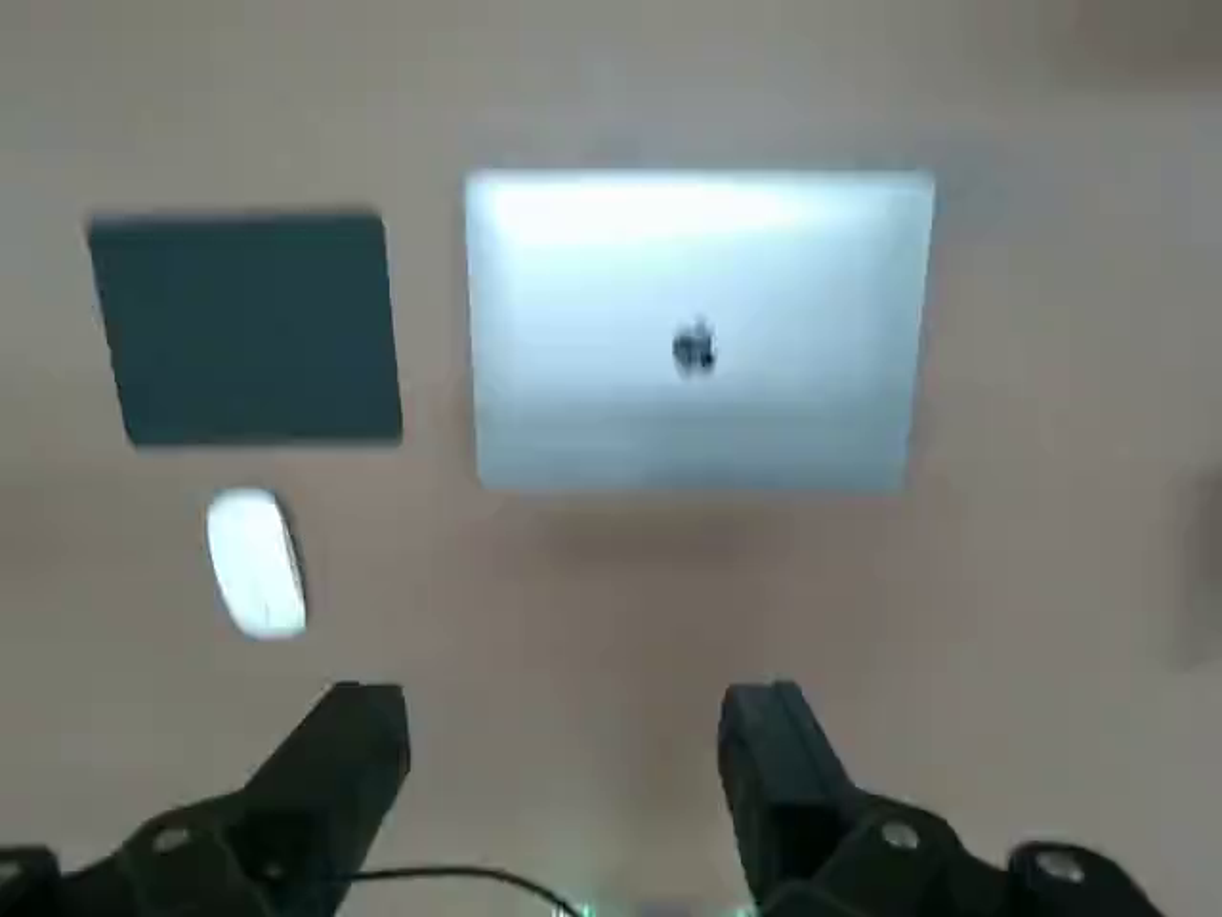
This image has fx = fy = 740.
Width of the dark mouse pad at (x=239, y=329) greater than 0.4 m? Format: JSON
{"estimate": false}
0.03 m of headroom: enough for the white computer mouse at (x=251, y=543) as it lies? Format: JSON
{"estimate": true}
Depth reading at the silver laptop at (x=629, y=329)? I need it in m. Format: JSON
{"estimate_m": 0.503}
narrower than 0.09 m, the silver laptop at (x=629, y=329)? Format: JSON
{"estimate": false}
